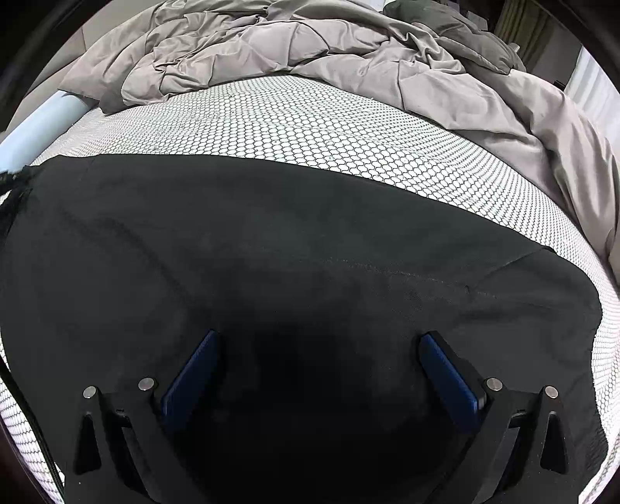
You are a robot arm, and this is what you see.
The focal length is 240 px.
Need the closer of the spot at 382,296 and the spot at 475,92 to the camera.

the spot at 382,296

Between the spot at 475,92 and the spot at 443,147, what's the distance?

roughly 18.5 cm

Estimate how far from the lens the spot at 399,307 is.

roughly 12.6 cm

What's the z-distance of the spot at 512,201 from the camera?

roughly 24.4 cm

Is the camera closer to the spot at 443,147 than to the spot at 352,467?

no

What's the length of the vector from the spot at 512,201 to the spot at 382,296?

roughly 28.3 cm

